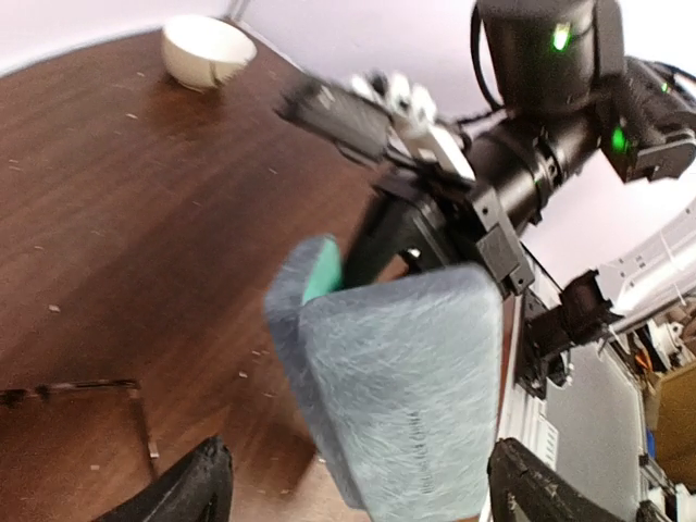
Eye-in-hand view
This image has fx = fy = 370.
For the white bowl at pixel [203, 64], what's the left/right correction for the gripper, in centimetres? About 17.5 centimetres left, I think.
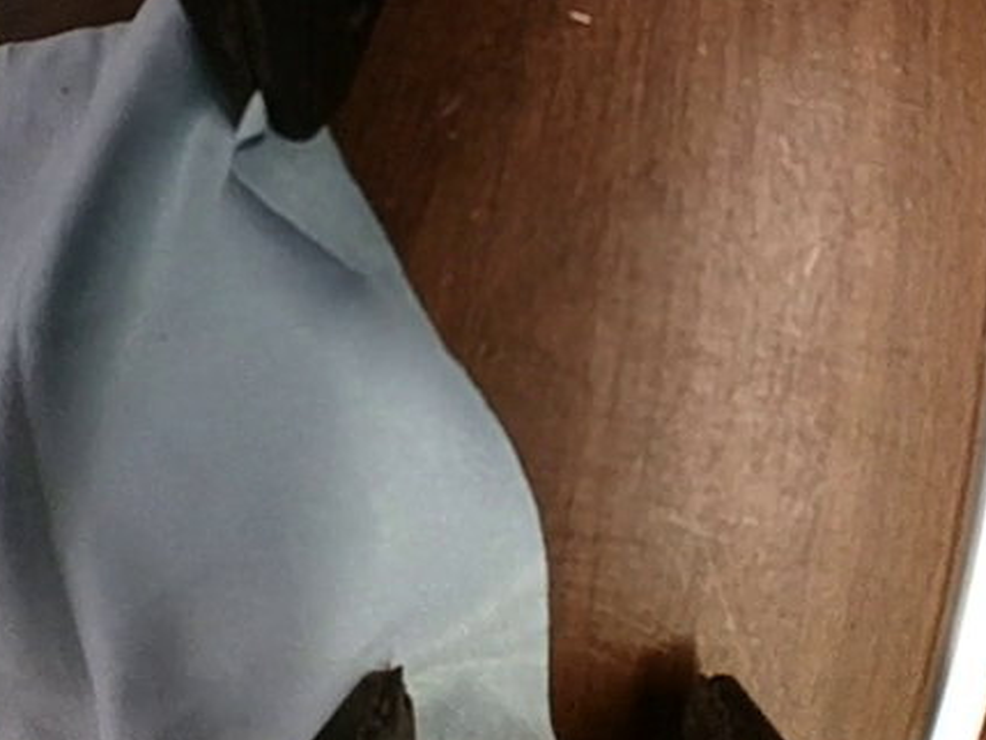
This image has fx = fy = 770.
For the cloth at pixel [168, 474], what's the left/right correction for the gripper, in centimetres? About 5.4 centimetres left, I think.
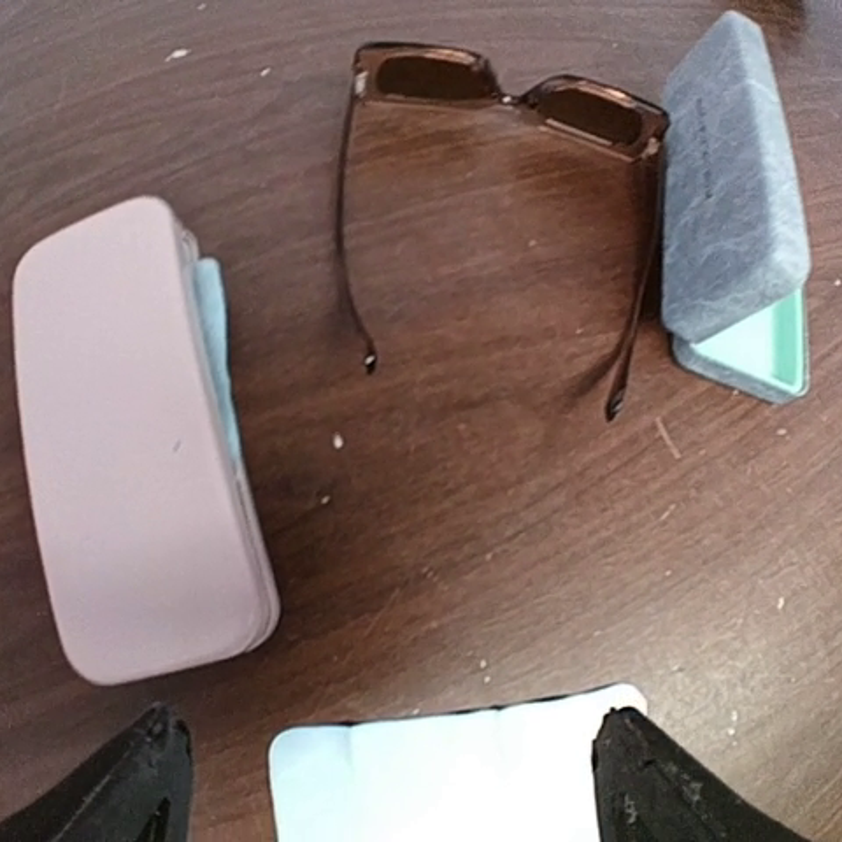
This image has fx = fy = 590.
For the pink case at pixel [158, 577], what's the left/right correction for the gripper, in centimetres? About 6.9 centimetres left, I think.
